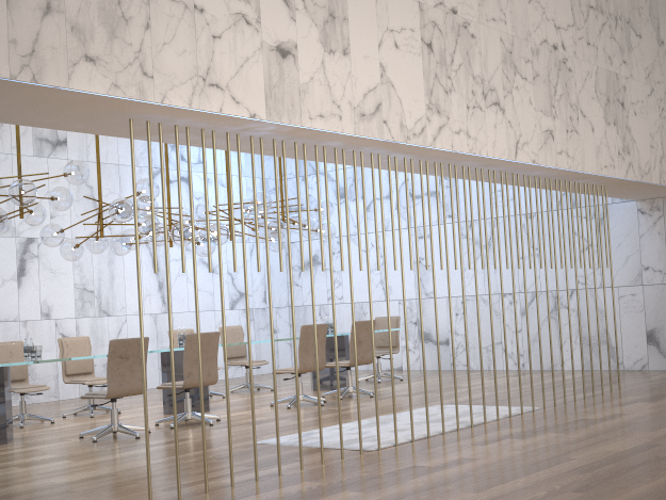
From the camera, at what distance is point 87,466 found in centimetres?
760

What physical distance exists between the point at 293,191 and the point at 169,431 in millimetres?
9300

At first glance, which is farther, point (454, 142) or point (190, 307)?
point (190, 307)

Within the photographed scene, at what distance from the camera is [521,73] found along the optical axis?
953 centimetres

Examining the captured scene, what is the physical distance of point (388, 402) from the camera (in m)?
11.4

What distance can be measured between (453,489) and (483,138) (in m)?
3.92

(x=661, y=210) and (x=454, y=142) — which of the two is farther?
(x=661, y=210)

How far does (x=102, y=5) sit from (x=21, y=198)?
14.2ft

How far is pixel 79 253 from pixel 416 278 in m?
7.04

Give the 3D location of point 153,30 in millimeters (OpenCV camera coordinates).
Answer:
(-1107, -1356, 5829)

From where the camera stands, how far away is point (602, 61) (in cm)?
1108

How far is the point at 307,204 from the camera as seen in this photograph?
7.24 meters

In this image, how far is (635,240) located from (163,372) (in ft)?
23.8

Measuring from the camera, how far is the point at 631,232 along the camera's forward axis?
46.6 feet

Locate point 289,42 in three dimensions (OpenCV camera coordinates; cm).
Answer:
(-32, -149, 682)

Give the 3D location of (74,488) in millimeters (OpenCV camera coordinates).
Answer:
(-1841, 1697, 6600)

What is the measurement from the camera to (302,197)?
1829cm

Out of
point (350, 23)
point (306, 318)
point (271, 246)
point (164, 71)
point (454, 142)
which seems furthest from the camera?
point (306, 318)

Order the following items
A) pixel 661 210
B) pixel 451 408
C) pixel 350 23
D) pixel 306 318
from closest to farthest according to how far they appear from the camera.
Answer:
pixel 350 23 < pixel 451 408 < pixel 661 210 < pixel 306 318

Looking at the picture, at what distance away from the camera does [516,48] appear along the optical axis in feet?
31.1

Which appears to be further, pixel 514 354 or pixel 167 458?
pixel 514 354

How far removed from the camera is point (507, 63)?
9.32m

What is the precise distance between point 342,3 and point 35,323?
28.4 ft
